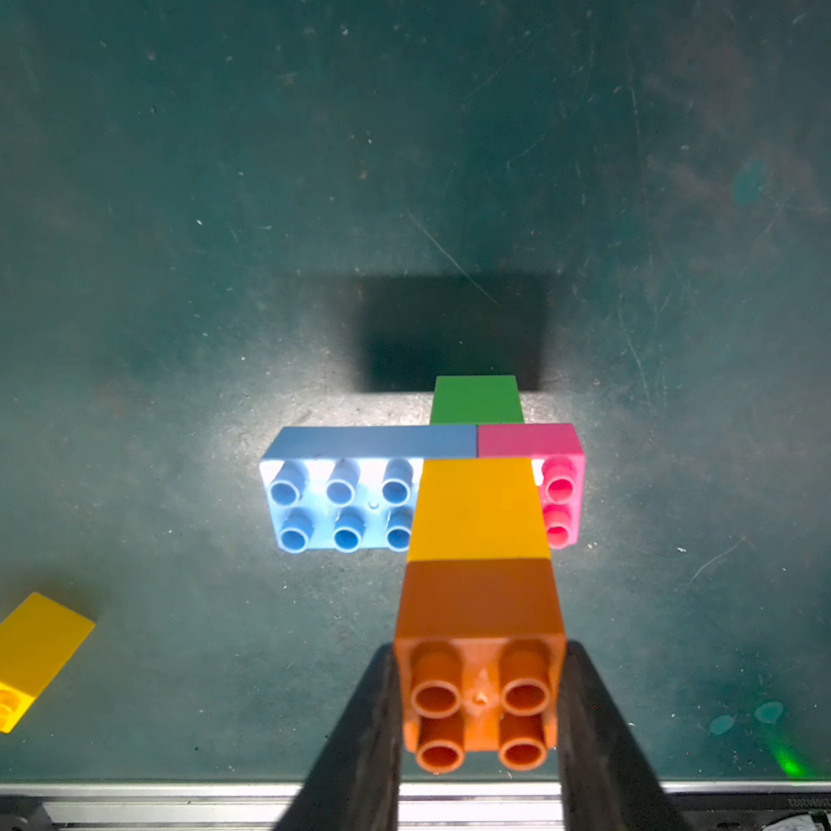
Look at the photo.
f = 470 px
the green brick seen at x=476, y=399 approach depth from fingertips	8.6 cm
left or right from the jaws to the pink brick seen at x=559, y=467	right
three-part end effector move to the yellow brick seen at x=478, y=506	right: 0.3 cm / up: 1.7 cm / forward: 3.0 cm
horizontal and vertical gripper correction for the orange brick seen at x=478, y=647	right: 0.2 cm / up: 1.5 cm
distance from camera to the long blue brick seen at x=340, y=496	13.8 cm
